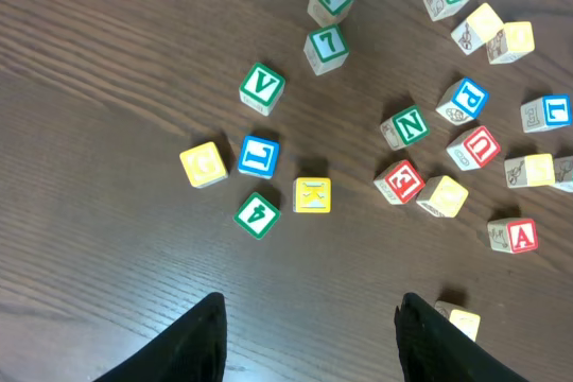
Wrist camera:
[request] I need to center on the blue-faced cube seen at (258,159). Shift left or right?
A. left
B. right
[reply] A
[request] How much reach is still needed along the approach axis to get level with the blue-faced cube seen at (258,159)?
A. 32.9 centimetres
B. 20.5 centimetres
C. 52.7 centimetres
[reply] B
[request] Is the yellow block seen at (538,165) leftward or rightward of the gripper?
A. right
B. left
[reply] A
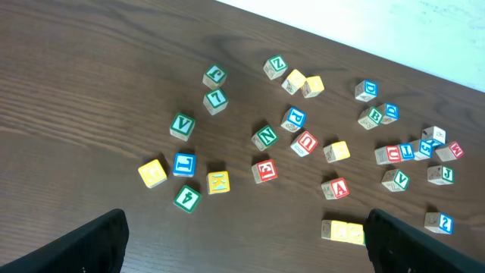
[request] I need to center on the blue-faced cube seen at (186,160). Shift left or right?
A. right
B. left
[reply] B
[request] How much reach is still needed along the approach axis to get level with the yellow cube seen at (152,173)?
A. 22.1 centimetres
B. 48.4 centimetres
[reply] A
[request] Is the yellow cube seen at (152,173) leftward or rightward of the gripper?
A. right
B. left
[reply] B
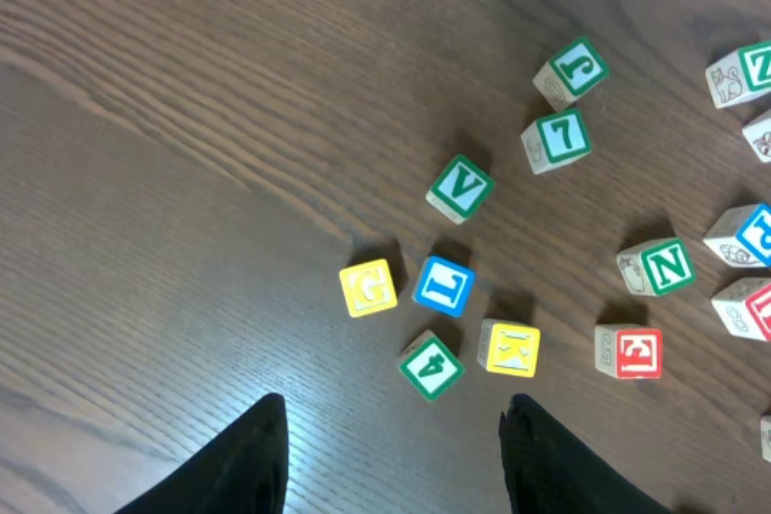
[request] I need to center on the blue-faced cube seen at (751,234). Shift left or right?
A. left
B. right
[reply] B
[request] How much reach is still needed along the approach axis to get level with the blue-faced cube seen at (751,234)?
A. 19.7 centimetres
B. 35.3 centimetres
C. 11.0 centimetres
[reply] A
[request] Is the yellow cube seen at (367,286) leftward or rightward of the gripper?
A. right
B. left
[reply] B
